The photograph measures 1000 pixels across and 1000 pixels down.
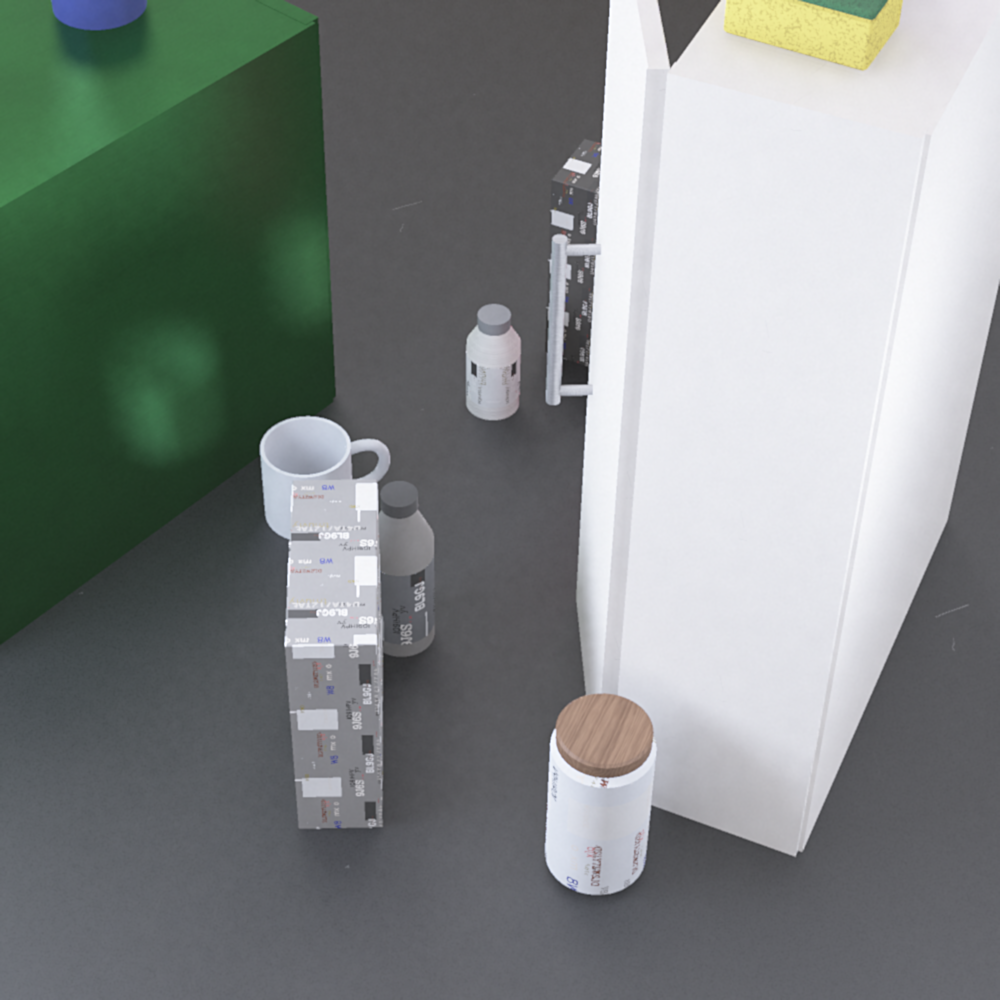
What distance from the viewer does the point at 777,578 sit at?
4.971 ft

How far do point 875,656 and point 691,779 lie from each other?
19.2cm

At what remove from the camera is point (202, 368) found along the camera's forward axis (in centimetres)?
188.7

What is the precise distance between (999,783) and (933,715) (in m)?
0.082

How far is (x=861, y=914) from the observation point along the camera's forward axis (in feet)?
5.454

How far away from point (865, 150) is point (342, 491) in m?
0.565

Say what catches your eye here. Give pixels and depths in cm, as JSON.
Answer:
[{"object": "box", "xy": [335, 653], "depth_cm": 157.4}, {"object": "mug", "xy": [308, 457], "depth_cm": 197.0}]

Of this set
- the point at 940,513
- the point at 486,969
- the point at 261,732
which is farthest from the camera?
the point at 940,513

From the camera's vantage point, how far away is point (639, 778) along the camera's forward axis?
5.195 ft

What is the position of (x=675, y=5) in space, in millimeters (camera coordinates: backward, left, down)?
(-2587, -205, -577)

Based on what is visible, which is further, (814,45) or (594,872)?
(594,872)

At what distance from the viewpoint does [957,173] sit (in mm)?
1386

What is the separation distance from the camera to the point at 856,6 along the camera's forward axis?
49.91 inches

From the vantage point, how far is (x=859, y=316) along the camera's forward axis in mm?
1342

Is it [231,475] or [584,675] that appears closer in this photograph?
[584,675]

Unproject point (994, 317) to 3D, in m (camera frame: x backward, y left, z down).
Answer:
(-2.179, -0.486, -0.179)

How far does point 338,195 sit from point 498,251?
0.625 feet

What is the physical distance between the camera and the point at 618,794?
1.584 metres
